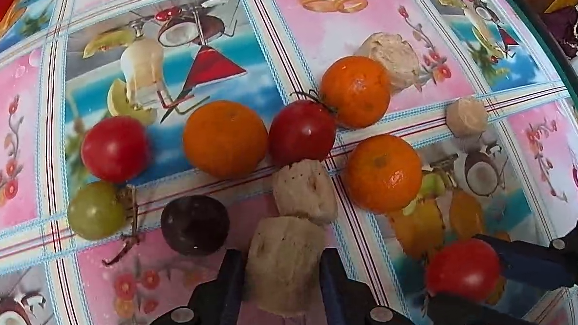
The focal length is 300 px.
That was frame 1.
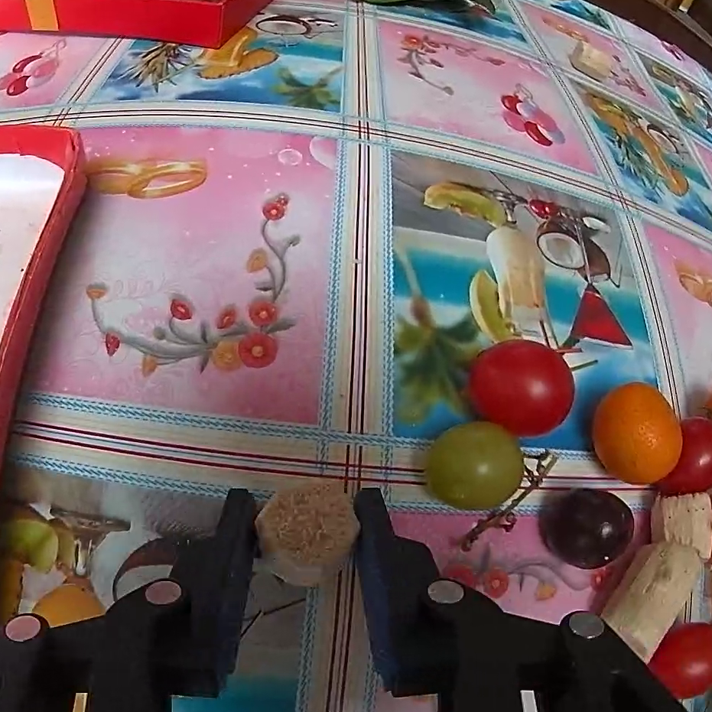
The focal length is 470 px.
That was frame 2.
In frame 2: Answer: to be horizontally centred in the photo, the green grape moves left.
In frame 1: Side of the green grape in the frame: left.
